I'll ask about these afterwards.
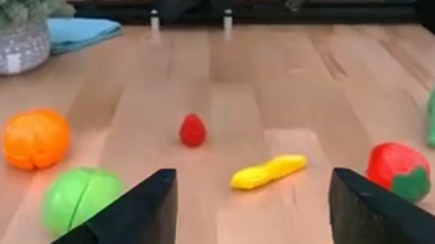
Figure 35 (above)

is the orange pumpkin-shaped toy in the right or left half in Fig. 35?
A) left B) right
A
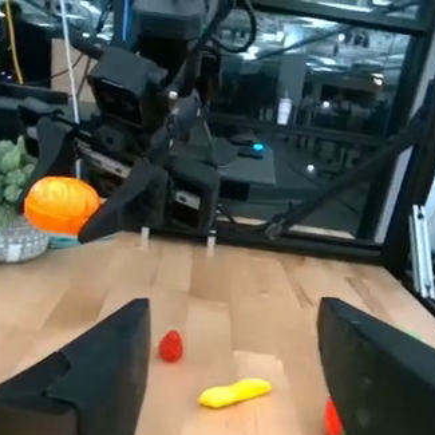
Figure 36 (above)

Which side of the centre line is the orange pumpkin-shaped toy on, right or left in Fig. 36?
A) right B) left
B
